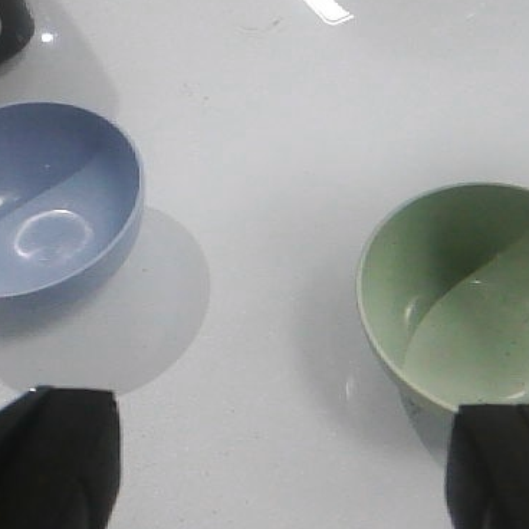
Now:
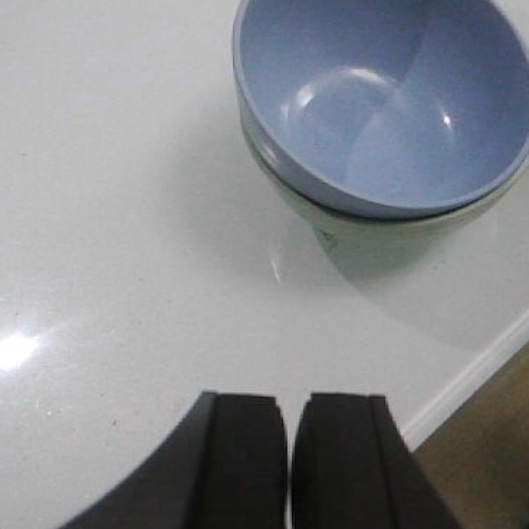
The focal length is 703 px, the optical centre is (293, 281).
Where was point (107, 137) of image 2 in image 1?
[221, 266]
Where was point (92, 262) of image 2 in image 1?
[191, 384]
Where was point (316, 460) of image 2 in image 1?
on the gripper
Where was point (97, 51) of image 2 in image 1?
[223, 183]
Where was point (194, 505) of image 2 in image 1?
on the gripper
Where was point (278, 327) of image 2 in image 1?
[354, 481]
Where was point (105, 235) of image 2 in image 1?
[207, 359]
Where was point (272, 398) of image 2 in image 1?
on the gripper
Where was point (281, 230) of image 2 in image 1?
[368, 385]
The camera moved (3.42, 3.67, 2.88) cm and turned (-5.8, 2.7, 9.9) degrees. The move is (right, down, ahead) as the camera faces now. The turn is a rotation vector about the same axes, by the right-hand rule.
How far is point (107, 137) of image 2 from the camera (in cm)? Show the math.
Match in image 1: (221, 266)
Lens distortion: small
With the camera's turn undone = (221, 266) rotated by (5.8, -2.7, -9.9) degrees = (179, 210)
Shift in y = 210 − 137 = 73 px
Pixels from centre = 210 − 281 = -71 px
Depth = (focal length × move down − pixels from centre × move ahead) / shift = (703 × 3.67 − (-71) × 2.88) / 73 = (2580.01 − (-204.48)) / 73 = 2784.49 / 73 = 38.1 cm
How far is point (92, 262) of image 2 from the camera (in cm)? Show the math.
Match in image 1: (191, 384)
Lens distortion: small
With the camera's turn undone = (191, 384) rotated by (5.8, -2.7, -9.9) degrees = (171, 332)
Shift in x = 171 − 92 = 79 px
Pixels from centre = 171 − 293 = -122 px
Depth = (focal length × move right − pixels from centre × move ahead) / shift = (703 × 3.42 − (-122) × 2.88) / 79 = (2404.26 − (-351.36)) / 79 = 2755.62 / 79 = 34.9 cm
